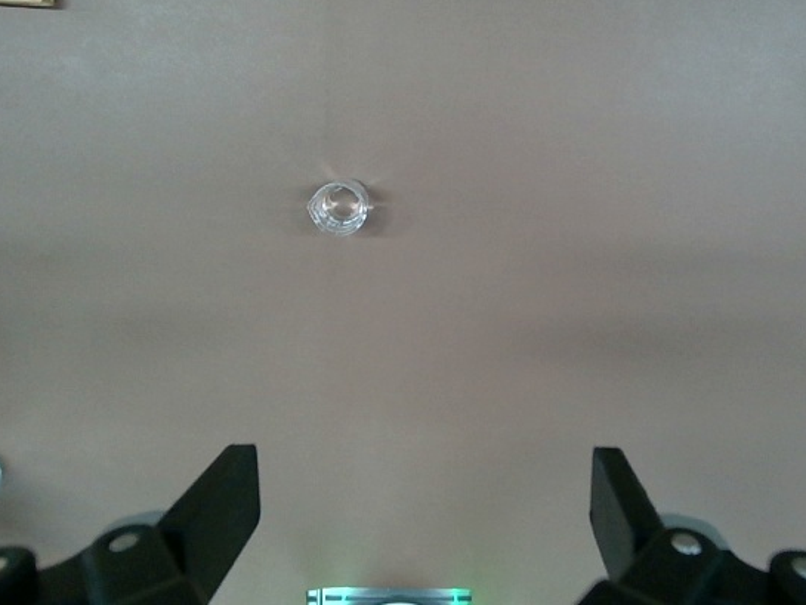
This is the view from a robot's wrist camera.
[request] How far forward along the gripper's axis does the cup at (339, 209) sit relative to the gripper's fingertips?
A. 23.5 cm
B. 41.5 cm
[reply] B.
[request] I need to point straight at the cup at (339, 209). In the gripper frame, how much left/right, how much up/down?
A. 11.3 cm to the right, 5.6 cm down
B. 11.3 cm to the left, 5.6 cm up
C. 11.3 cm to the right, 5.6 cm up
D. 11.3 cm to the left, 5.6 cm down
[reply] B.
